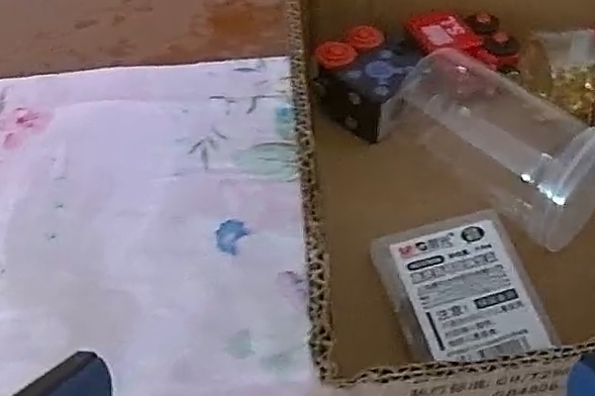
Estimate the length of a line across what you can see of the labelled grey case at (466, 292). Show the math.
Actual span ≈ 5.3 cm
Opposite edges: (400, 322), (522, 268)
Span in pixels = √((522 − 400)² + (322 − 268)²) = 133 px
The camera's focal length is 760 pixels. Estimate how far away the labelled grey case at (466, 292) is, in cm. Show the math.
Depth = focal length × actual span ÷ span in pixels = 760 × 5.3 ÷ 133 = 30.3 cm
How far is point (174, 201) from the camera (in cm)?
35.2
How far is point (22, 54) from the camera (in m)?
0.446
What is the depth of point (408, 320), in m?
0.283
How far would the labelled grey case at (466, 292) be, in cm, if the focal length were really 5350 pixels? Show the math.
Depth = focal length × actual span ÷ span in pixels = 5350 × 5.3 ÷ 133 = 213.2 cm
